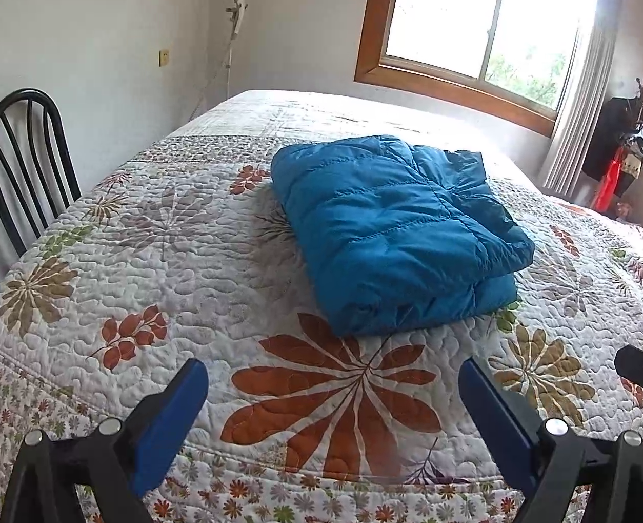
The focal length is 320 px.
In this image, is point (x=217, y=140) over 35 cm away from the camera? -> yes
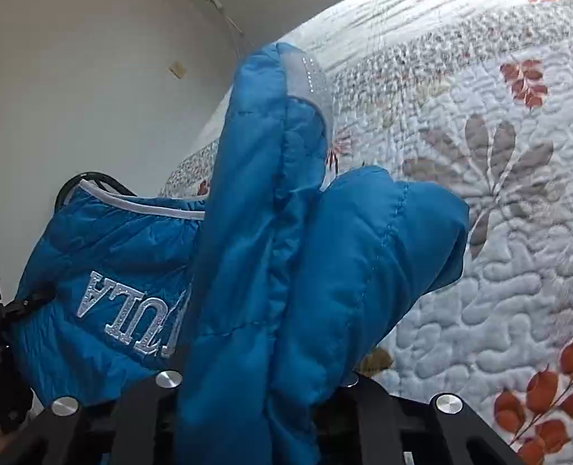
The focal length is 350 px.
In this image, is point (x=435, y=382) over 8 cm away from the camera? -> yes
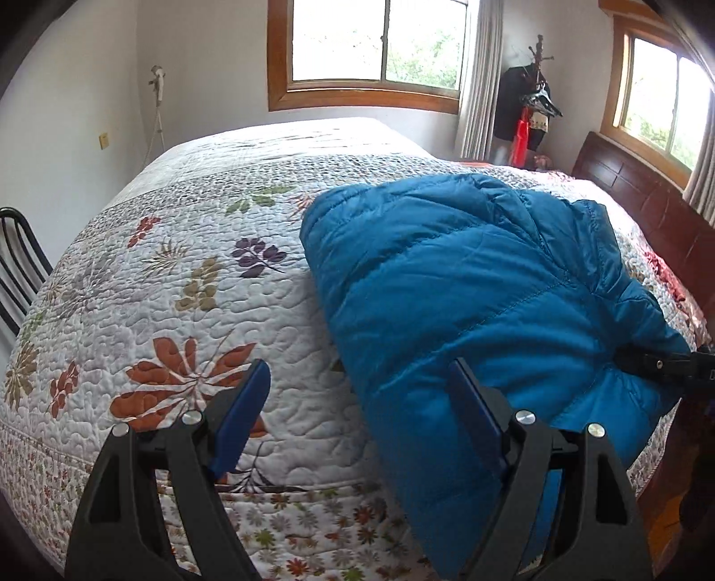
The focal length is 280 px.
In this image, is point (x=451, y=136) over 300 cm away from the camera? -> no
